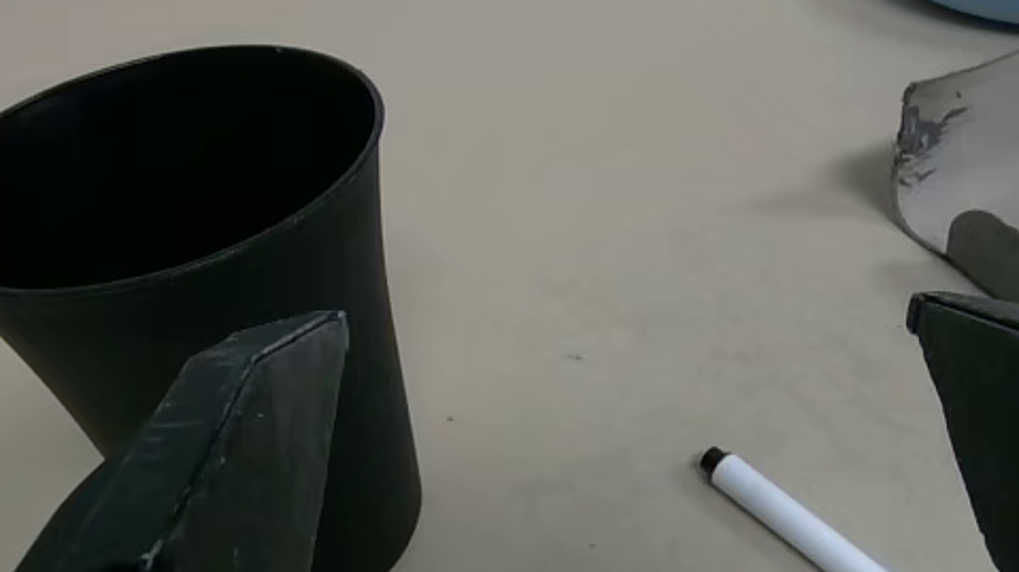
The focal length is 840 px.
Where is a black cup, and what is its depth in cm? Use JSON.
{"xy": [169, 203], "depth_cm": 18.7}
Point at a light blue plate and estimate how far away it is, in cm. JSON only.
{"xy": [1009, 5], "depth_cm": 37.7}
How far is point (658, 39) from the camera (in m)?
0.405
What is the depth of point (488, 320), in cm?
26.5
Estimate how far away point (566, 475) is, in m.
0.219
